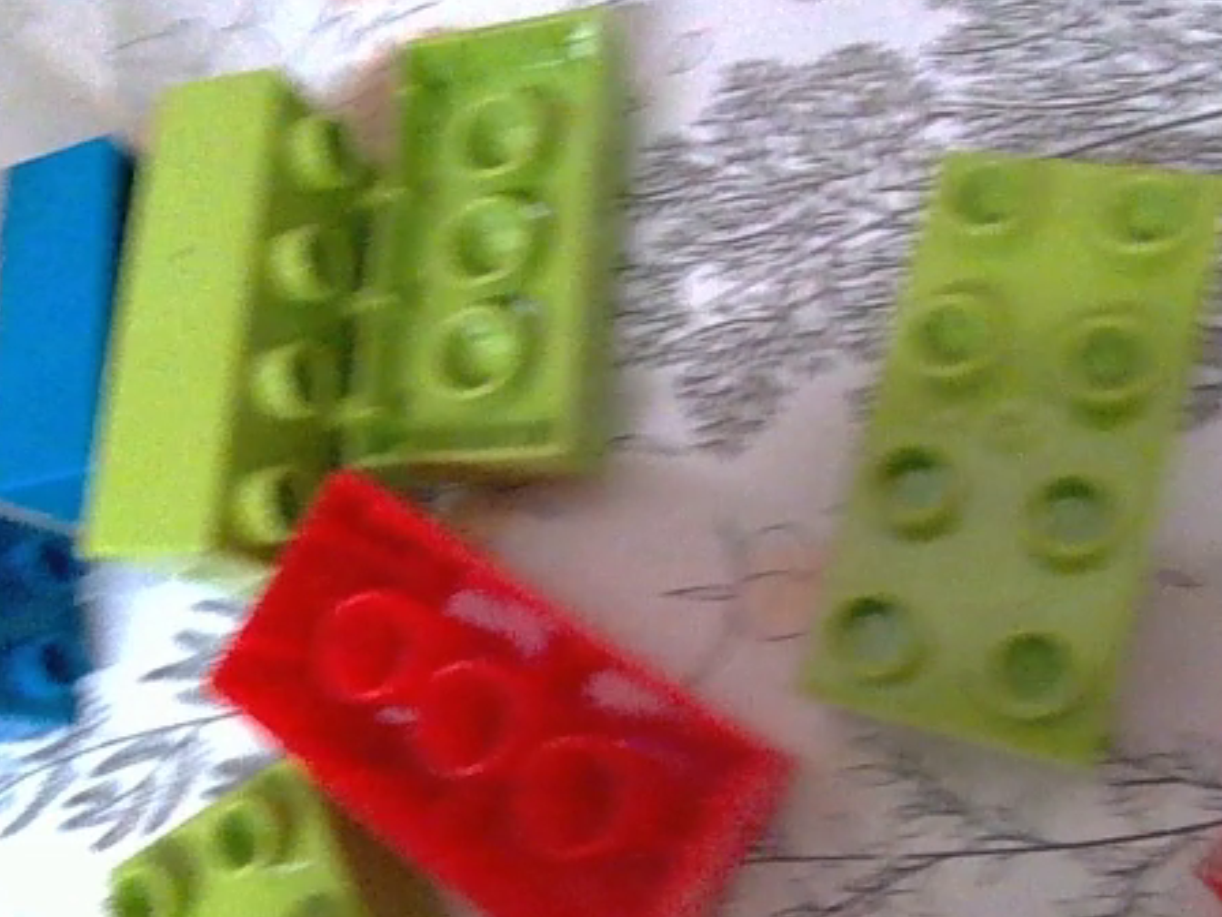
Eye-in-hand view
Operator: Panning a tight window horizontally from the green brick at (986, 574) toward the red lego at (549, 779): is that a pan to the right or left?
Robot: Left
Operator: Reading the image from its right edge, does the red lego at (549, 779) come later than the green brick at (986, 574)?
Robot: Yes
